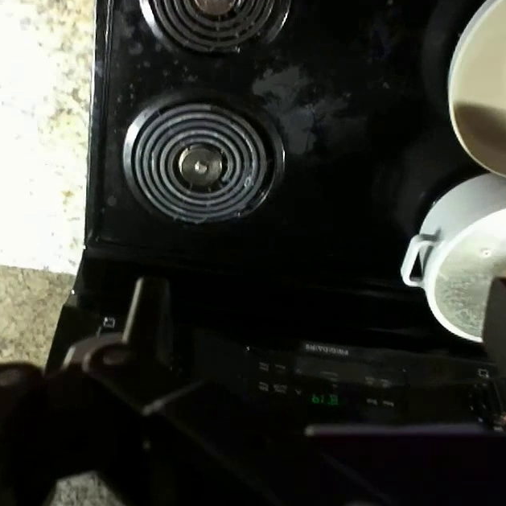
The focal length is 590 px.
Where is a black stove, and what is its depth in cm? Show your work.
Location: (276, 153)
Endpoints: (90, 135), (462, 179)
Span in pixels = sqrt((462 - 90)**2 + (179 - 135)**2) = 375 px
Actual span ~ 55.3 cm
Depth = focal length * actual span / span in pixels = 590 * 55.3 / 375 = 87.0 cm
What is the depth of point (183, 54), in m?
0.775
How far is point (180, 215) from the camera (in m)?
0.909
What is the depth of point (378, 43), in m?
0.770
